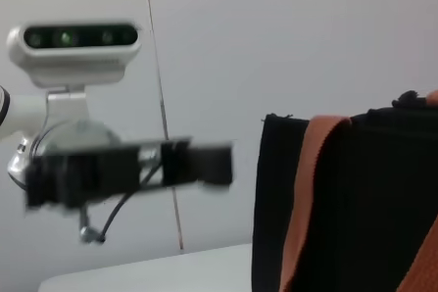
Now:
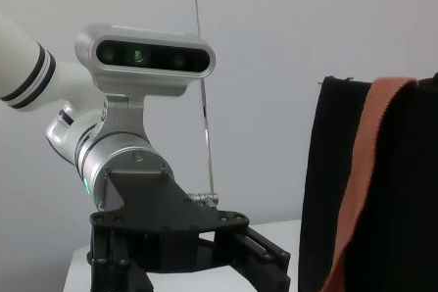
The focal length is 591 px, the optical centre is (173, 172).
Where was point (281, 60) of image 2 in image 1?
[237, 84]
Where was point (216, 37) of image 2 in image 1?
[172, 65]
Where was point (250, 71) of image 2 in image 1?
[207, 96]
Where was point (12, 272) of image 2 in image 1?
out of view
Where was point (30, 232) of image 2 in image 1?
out of view
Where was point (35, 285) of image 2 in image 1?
out of view
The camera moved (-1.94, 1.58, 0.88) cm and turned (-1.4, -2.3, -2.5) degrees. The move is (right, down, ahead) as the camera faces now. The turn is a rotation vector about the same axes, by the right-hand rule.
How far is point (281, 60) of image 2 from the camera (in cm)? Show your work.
Same point in image 1: (237, 84)
Lens distortion: small
With the camera's turn undone = (237, 84) rotated by (1.4, 2.3, 2.5) degrees = (266, 72)
Parallax in x = 266 - 281 = -15 px
Pixels from centre = 266 - 173 = 93 px
Depth = (focal length * move right - pixels from centre * move ahead) / parallax = (591 * (-1.94) - 93 * 0.88) / (-15) = (-1146.54 - 81.84) / (-15) = -1228.38 / (-15) = 81.9 cm
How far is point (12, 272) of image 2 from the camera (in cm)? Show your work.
Same point in image 1: out of view, so can't triangulate
Depth by eye ≈ 83.0 cm
